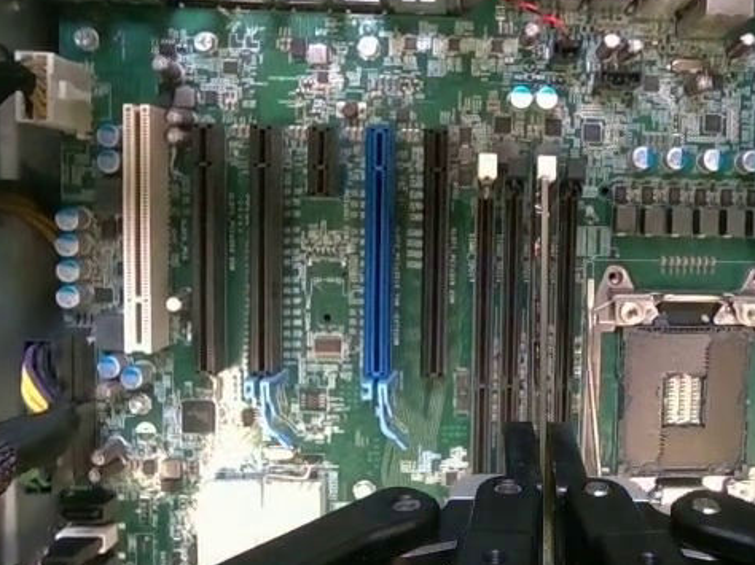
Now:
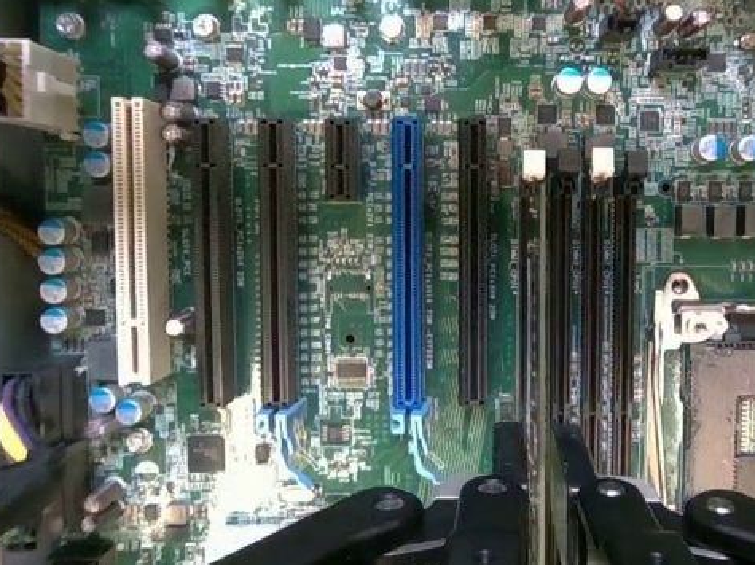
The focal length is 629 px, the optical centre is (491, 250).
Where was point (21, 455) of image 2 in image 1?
[42, 407]
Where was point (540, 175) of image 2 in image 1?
[494, 178]
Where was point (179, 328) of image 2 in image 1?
[177, 305]
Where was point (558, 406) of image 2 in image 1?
[507, 380]
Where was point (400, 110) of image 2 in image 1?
[374, 119]
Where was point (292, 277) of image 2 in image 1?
[277, 263]
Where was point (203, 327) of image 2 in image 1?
[198, 305]
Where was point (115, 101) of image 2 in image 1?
[126, 106]
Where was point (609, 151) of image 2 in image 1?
[552, 159]
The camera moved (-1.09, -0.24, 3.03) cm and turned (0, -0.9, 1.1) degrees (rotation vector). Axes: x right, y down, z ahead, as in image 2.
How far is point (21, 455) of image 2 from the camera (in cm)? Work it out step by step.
In image 1: (42, 407)
Lens distortion: small
Corrected for the turn = (42, 407) rotated by (0, 0.9, -1.1) degrees = (60, 414)
Shift in y = 414 - 455 = -41 px
Pixels from centre = 414 - 250 = 164 px
Depth = (focal length * move down - pixels from centre * move ahead) / shift = (629 * (-0.24) - 164 * 3.03) / (-41) = (-150.96 - 496.92) / (-41) = -647.88 / (-41) = 15.8 cm
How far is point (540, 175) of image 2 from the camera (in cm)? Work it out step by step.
In image 1: (494, 178)
Lens distortion: small
Corrected for the turn = (494, 178) rotated by (0, 0.9, -1.1) degrees = (502, 178)
Shift in x = 502 - 540 = -38 px
Pixels from centre = 502 - 491 = 11 px
Depth = (focal length * move right - pixels from centre * move ahead) / shift = (629 * (-1.09) - 11 * 3.03) / (-38) = (-685.61 - 33.33) / (-38) = -718.94 / (-38) = 18.9 cm
